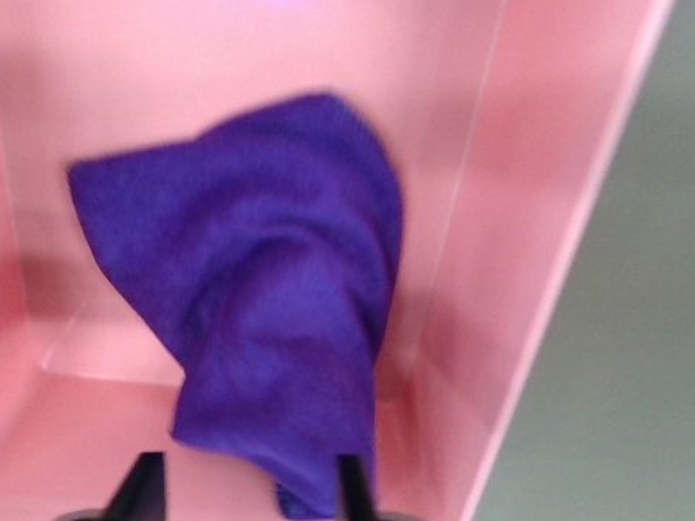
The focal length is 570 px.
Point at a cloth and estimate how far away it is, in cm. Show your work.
Pixel: (248, 236)
Edge pixels: (215, 126), (331, 516)
Apparent span = √((331 − 215)² + (516 − 126)²) = 407 px
True span ≈ 19.0 cm
Depth = focal length × true span / apparent span = 570 × 19.0 / 407 = 26.6 cm
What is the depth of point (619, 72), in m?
0.16
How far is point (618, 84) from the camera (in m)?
0.16
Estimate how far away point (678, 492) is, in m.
0.38
